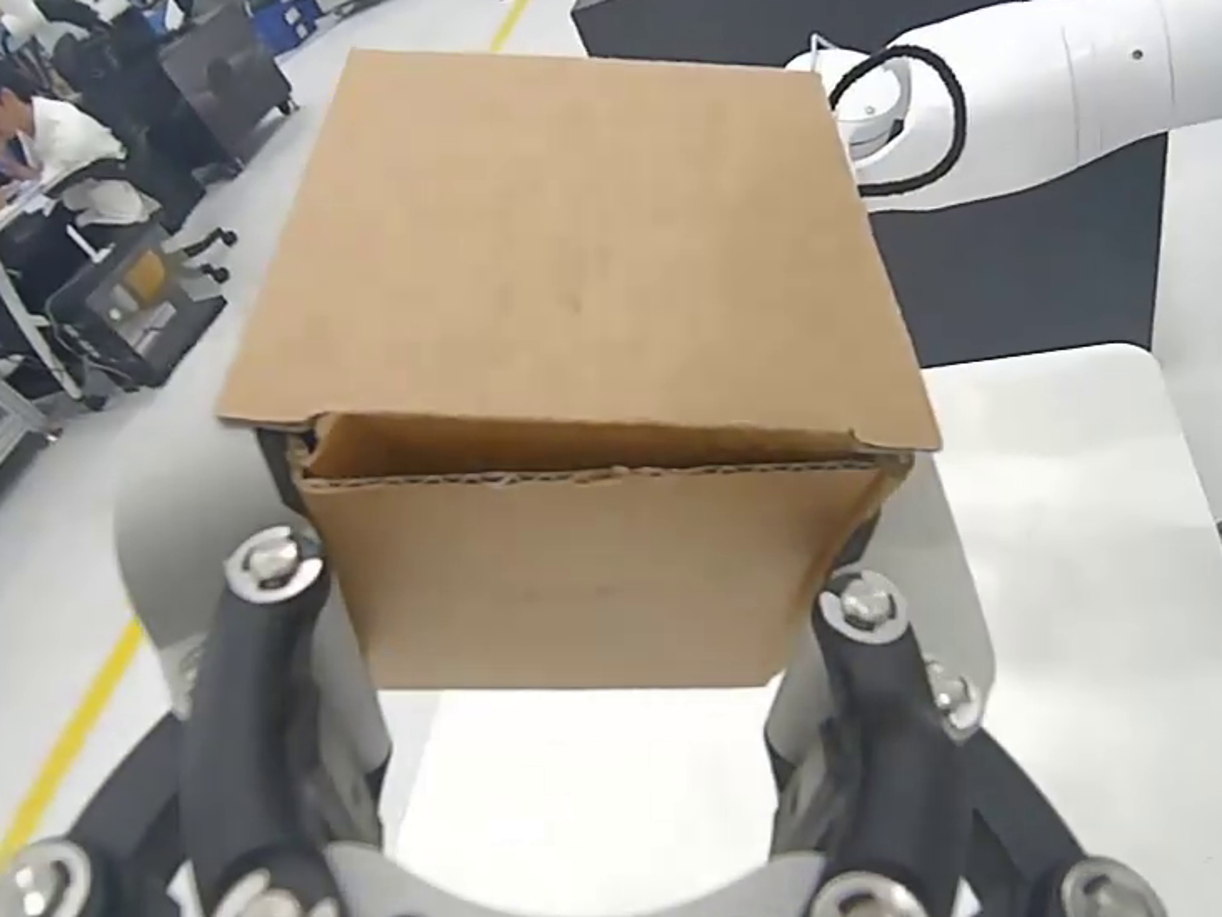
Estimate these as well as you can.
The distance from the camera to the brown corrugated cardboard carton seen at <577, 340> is 9.5 cm.
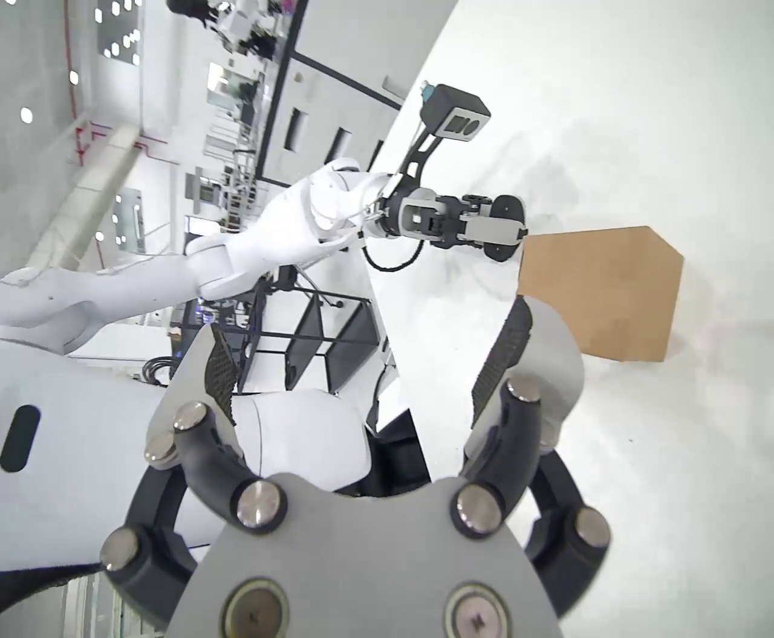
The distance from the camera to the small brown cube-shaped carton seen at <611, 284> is 17.3 cm.
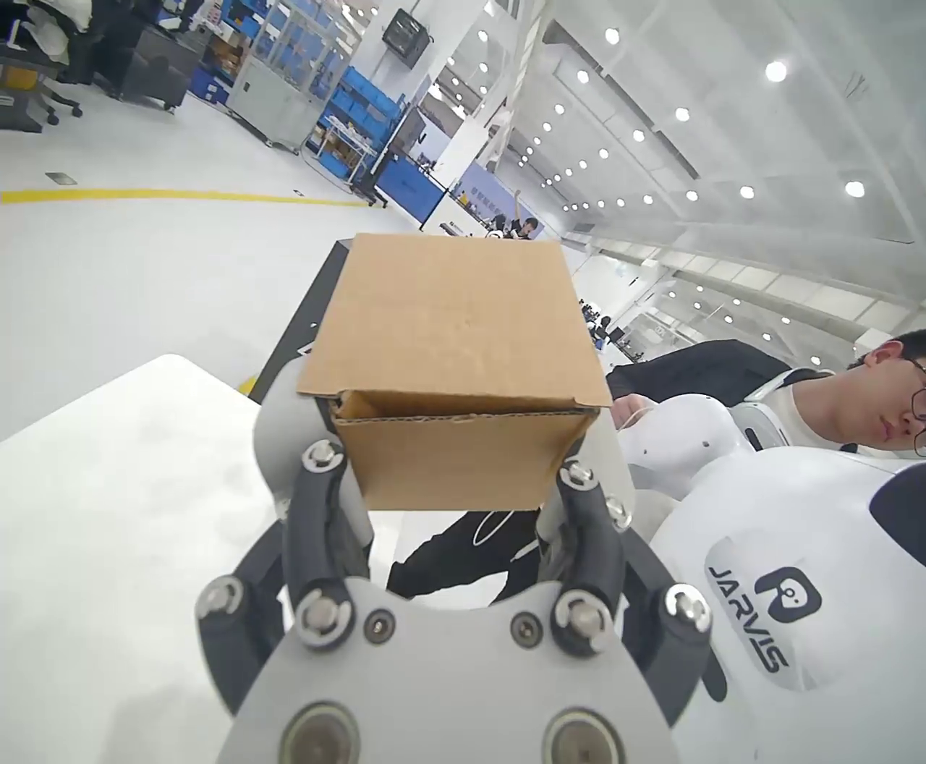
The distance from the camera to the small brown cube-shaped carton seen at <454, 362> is 9.8 cm.
